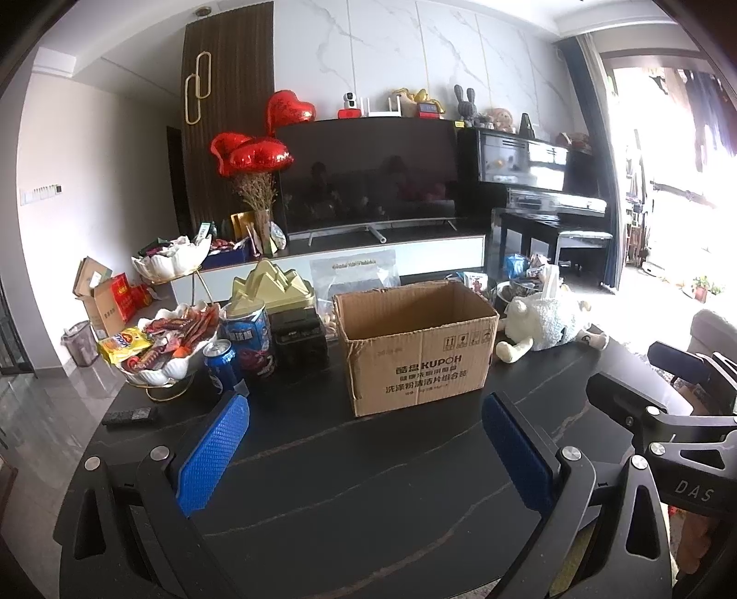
Depth to the snacks at column 161, row 341, please.
(A) 45.0 cm (B) 22.5 cm (C) 11.3 cm (D) 89.8 cm
A

Depth to the box at column 415, row 346, please.
(A) 37.9 cm (B) 118.3 cm (C) 66.9 cm (D) 21.4 cm
A

Depth to the point at column 433, row 300, please.
(A) 11.2 cm (B) 31.2 cm (C) 18.7 cm (D) 52.1 cm
D

Depth to the point at column 554, row 225, please.
(A) 154.9 cm (B) 237.5 cm
A

Depth to the point at column 602, row 303, please.
(A) 319.0 cm (B) 151.1 cm
B

